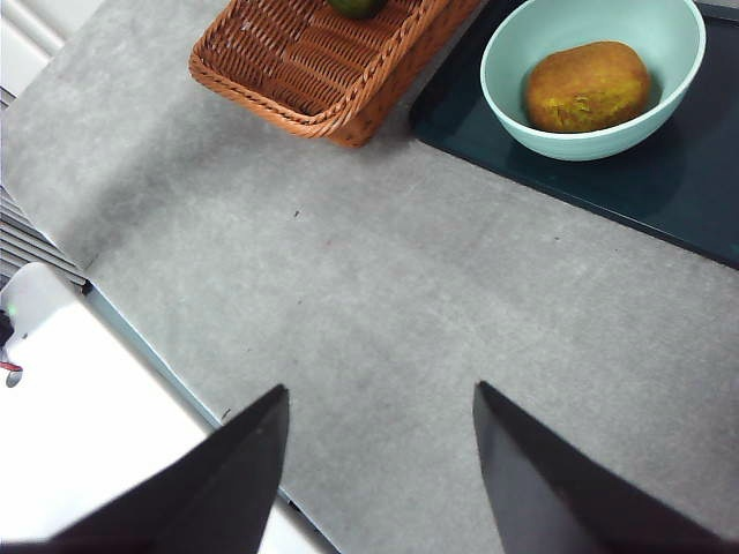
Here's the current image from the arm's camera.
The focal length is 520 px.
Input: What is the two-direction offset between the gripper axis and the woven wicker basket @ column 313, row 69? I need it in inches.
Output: Left: 2.2 in / up: 2.9 in.
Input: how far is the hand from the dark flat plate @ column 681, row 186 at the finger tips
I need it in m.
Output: 0.265 m.
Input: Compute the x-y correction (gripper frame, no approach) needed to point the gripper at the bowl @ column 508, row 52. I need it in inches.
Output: Right: 3.3 in / up: 3.3 in.
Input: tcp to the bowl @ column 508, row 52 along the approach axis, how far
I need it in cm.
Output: 25.9 cm.
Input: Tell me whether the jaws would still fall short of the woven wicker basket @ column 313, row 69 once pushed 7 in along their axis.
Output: Yes.
